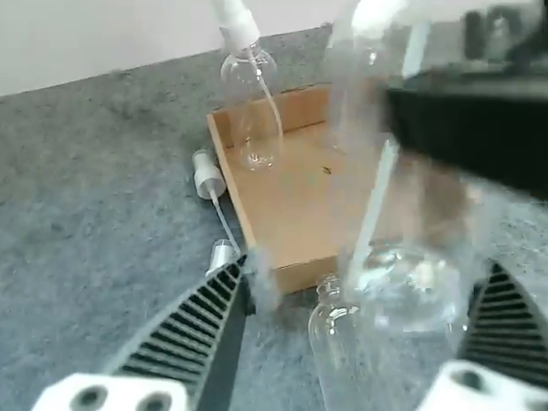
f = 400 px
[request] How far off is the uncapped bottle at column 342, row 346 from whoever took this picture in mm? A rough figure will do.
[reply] around 248 mm
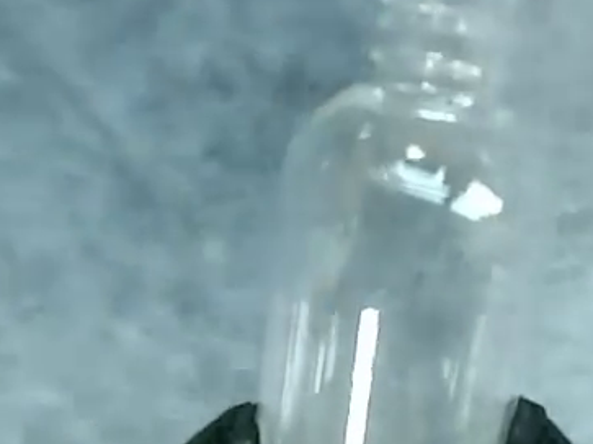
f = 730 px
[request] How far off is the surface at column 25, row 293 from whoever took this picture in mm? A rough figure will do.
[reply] around 139 mm
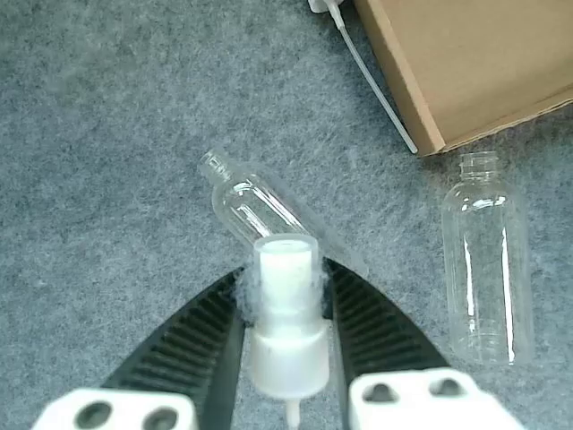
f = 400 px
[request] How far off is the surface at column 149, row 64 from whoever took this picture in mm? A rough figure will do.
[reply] around 247 mm
